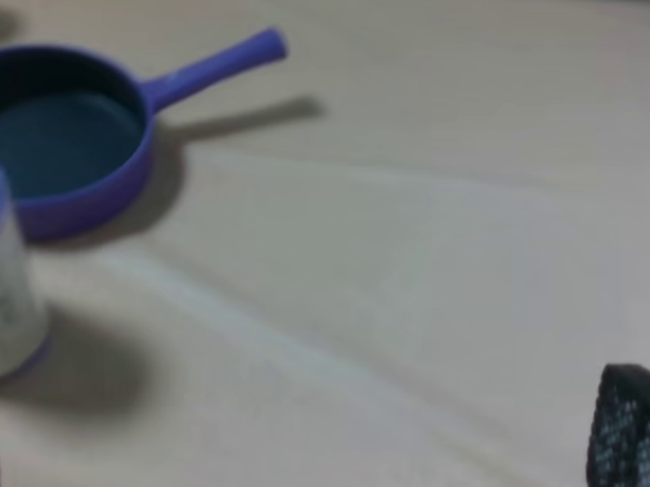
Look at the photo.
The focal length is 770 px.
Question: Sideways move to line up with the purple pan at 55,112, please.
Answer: 0.141 m to the left

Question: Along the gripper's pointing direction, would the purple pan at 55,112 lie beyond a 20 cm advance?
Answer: Yes

